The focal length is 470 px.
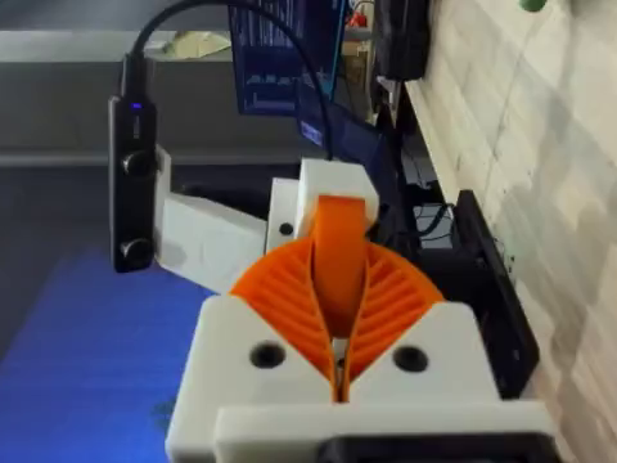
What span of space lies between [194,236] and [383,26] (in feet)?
1.616

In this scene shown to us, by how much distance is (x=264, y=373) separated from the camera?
123 millimetres

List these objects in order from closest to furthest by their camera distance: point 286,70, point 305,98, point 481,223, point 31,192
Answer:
point 481,223, point 305,98, point 286,70, point 31,192

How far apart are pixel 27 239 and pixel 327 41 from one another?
203.8 cm

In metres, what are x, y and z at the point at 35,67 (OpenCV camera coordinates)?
(-1.473, -0.887, 2.570)

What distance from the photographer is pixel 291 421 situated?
102 millimetres

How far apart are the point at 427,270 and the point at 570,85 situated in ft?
0.590

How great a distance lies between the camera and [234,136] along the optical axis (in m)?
2.913

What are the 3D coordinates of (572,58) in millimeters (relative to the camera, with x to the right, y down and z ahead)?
(162, -107, 282)

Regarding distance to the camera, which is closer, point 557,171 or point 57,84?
point 557,171

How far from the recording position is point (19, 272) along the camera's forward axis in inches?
95.90

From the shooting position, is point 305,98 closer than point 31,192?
Yes

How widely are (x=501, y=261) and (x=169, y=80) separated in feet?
8.736

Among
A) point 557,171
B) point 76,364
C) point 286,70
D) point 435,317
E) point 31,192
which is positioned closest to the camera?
point 435,317

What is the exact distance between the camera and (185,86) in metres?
2.744

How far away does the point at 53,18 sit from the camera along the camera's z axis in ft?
12.238

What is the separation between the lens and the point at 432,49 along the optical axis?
2.013 ft

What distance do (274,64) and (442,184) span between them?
110.0 centimetres

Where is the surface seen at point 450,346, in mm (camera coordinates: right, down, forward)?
(40, 32, 131)

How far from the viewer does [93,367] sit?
82.59 inches

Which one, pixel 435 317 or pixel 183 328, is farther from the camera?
pixel 183 328

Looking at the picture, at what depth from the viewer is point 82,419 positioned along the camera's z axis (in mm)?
1944

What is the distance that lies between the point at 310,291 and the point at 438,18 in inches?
21.08
